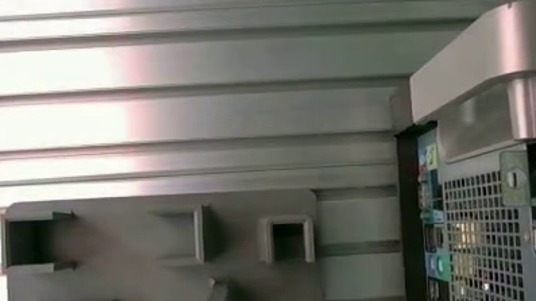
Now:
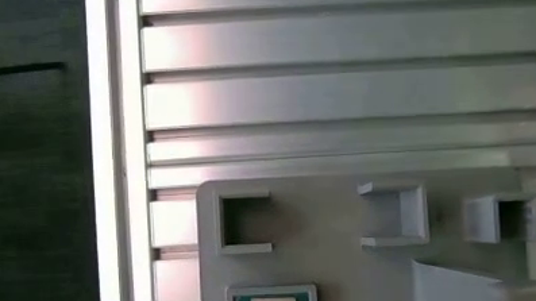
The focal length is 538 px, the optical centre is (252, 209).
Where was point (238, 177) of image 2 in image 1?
[48, 198]
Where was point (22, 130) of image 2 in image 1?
out of view
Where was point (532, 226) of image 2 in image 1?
[307, 247]
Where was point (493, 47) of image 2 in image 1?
[294, 74]
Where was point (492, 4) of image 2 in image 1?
[293, 33]
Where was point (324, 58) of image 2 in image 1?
[131, 85]
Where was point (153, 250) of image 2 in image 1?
out of view
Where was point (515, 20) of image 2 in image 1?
[315, 49]
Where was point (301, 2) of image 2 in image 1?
[111, 31]
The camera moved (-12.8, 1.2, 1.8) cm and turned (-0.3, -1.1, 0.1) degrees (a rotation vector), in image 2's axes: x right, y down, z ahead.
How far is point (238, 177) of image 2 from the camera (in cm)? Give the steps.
Same point in image 1: (48, 198)
Lens distortion: small
With the camera's turn undone = (48, 198) rotated by (0.3, 1.1, -0.1) degrees = (60, 196)
Disparity in x = 60 - 238 = -178 px
Pixels from centre = 60 - 252 = -192 px
Depth = (focal length * move right - pixels from centre * move ahead) / disparity = (538 * (-12.8) - (-192) * 1.8) / (-178) = (-6886.4 - (-345.6)) / (-178) = -6540.8 / (-178) = 36.7 cm
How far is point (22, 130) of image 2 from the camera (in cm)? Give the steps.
Same point in image 1: out of view, so can't triangulate
Estimated depth ≈ 120.2 cm
